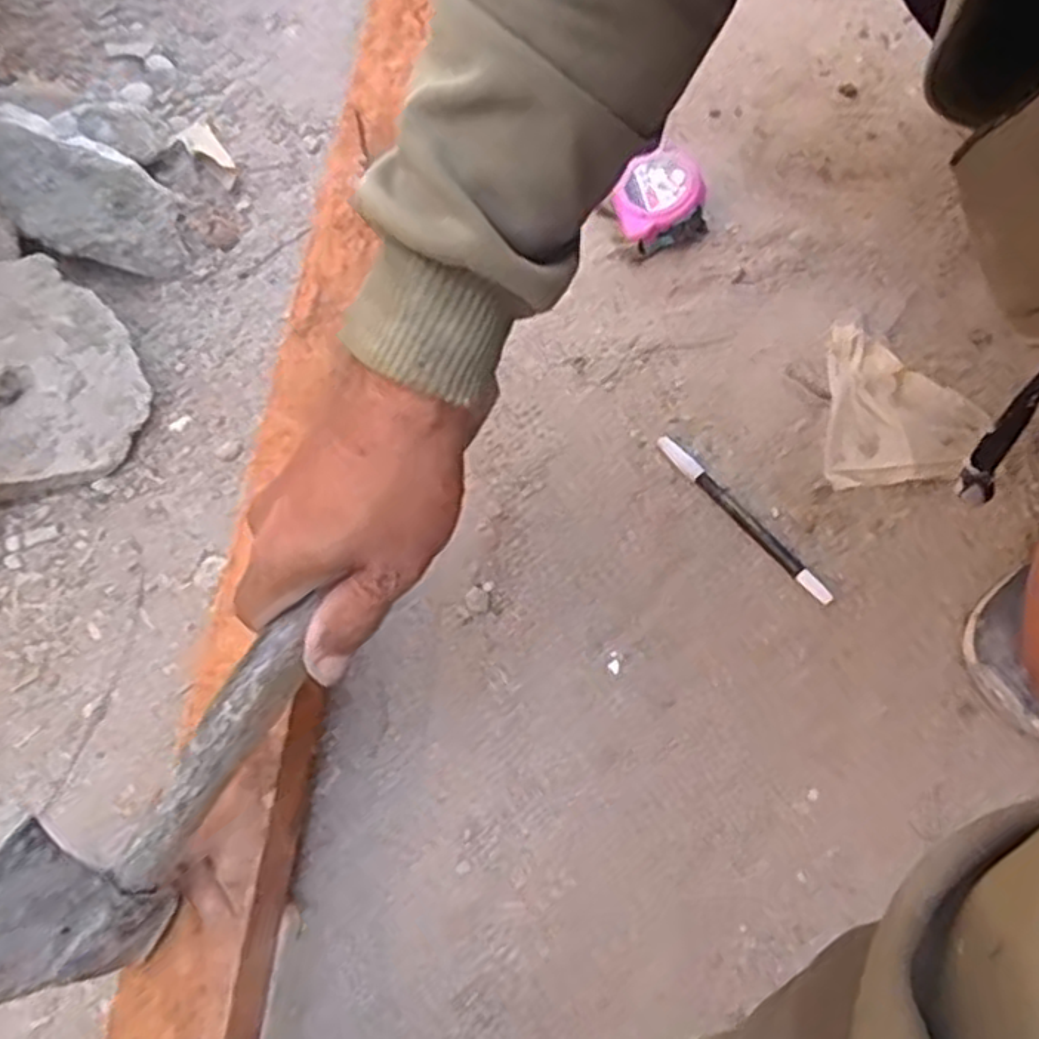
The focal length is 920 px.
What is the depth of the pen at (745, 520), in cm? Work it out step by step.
Edge pixels: (658, 437), (831, 603)
Real span parallel to the image plane ≈ 14.6 cm
Span in pixels = √((831 − 658)² + (603 − 437)²) = 240 px
Distance = focal length × real span / span in pixels = 920 × 14.6 / 240 = 56.0 cm
